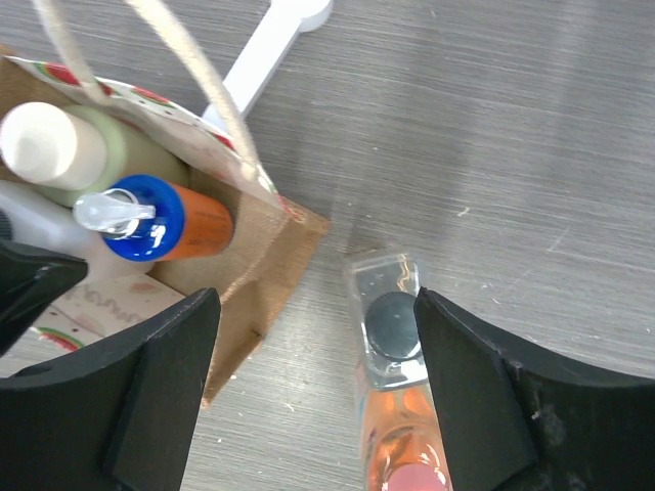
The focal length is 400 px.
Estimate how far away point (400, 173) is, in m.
0.38
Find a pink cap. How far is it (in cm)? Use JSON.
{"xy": [412, 476], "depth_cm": 19.6}
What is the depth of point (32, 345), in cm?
39.6
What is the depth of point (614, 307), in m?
0.37
